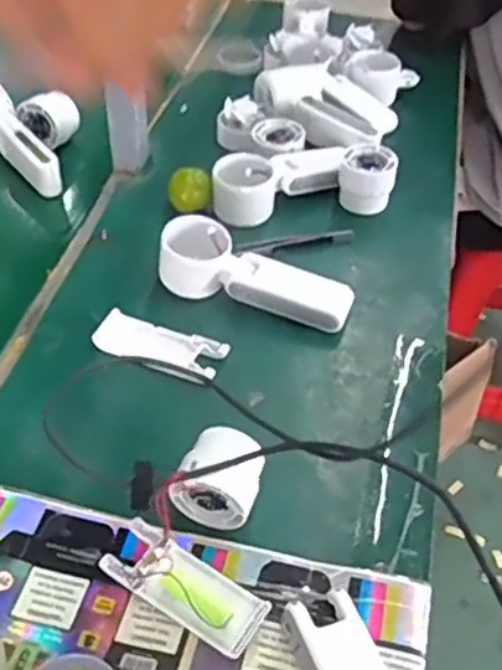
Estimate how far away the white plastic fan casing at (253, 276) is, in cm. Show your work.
Endpoints: (158, 249), (353, 296)
Actual size ≈ 17.0 cm
Apparent size = √((353 − 158)² + (296 − 249)²) = 201 px
Focal length ≈ 760 px
Distance = focal length × actual size ÷ apparent size = 760 × 17.0 ÷ 201 = 64.3 cm
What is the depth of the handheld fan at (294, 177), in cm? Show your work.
Endpoints: (212, 193), (396, 178)
Actual size ≈ 18.0 cm
Apparent size = √((396 − 212)² + (193 − 178)²) = 185 px
Distance = focal length × actual size ÷ apparent size = 760 × 18.0 ÷ 185 = 73.9 cm
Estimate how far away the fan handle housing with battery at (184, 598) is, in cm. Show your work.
Endpoints: (105, 554), (246, 649)
Actual size ≈ 10.6 cm
Apparent size = √((246 − 105)² + (649 − 554)²) = 170 px
Distance = focal length × actual size ÷ apparent size = 760 × 10.6 ÷ 170 = 47.4 cm
